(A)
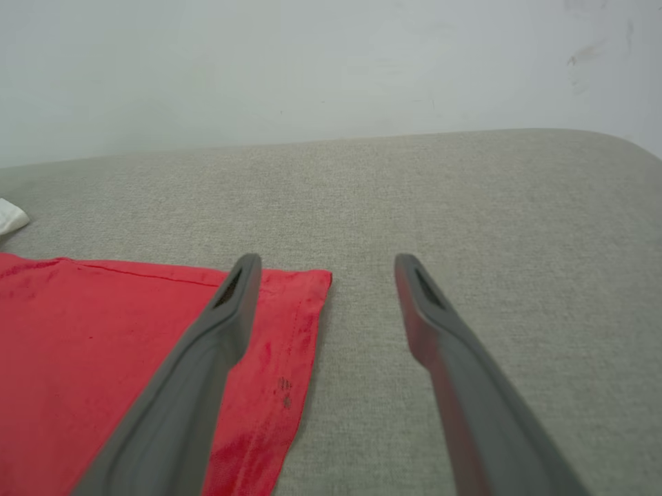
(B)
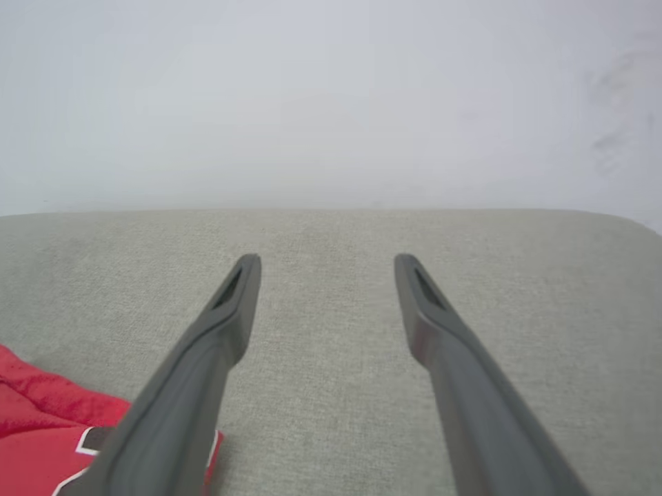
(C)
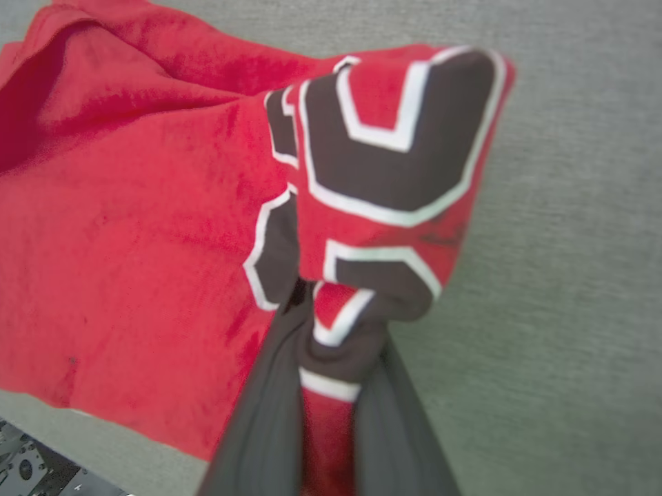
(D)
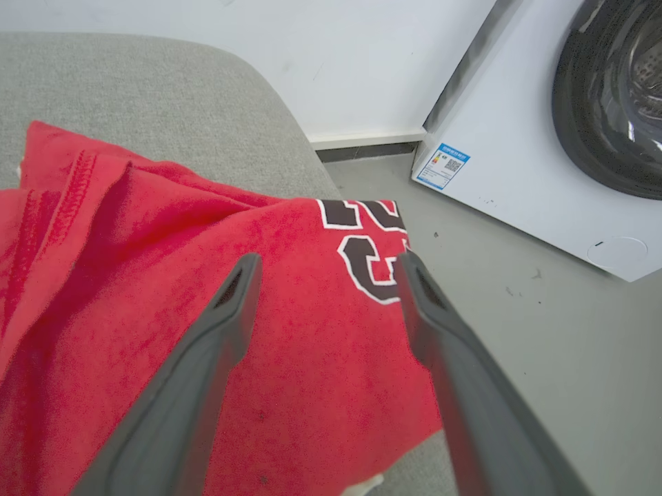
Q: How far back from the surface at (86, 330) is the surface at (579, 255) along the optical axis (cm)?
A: 75.7 cm.
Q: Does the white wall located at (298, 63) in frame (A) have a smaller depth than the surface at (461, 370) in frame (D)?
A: No.
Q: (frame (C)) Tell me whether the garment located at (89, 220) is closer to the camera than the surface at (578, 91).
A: No.
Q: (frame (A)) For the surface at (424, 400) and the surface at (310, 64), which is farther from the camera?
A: The surface at (310, 64).
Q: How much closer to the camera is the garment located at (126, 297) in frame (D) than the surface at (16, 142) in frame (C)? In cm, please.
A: 3.0 cm.
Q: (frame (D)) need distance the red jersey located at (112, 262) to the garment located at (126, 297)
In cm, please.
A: 1.5 cm.
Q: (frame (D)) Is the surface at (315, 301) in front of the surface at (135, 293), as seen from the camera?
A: No.
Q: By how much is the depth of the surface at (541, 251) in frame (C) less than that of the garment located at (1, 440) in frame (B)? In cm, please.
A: 7.8 cm.
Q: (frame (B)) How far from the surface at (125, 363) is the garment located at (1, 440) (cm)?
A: 8.7 cm.
